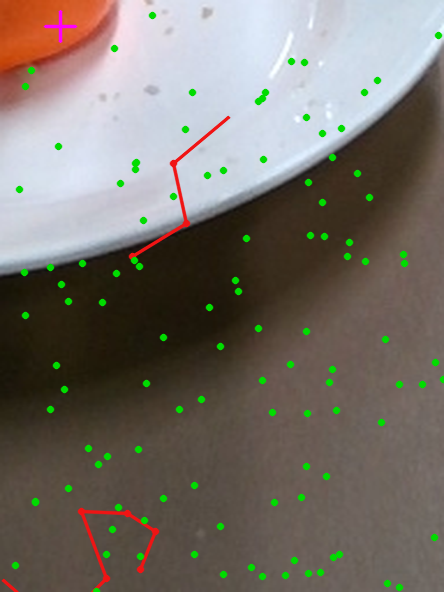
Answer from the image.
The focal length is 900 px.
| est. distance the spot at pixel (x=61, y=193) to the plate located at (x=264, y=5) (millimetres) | 85 |
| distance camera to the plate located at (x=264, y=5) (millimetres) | 246 |
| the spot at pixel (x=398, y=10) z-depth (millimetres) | 206 |
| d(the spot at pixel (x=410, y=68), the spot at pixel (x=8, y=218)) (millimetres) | 91 |
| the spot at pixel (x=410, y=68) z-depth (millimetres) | 178 |
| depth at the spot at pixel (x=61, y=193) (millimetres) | 209 |
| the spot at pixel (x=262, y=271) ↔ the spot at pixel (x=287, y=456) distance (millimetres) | 44 |
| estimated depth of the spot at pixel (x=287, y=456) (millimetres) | 167 |
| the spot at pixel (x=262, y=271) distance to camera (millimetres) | 194 |
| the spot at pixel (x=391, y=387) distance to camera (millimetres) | 173 |
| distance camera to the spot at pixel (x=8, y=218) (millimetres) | 194 |
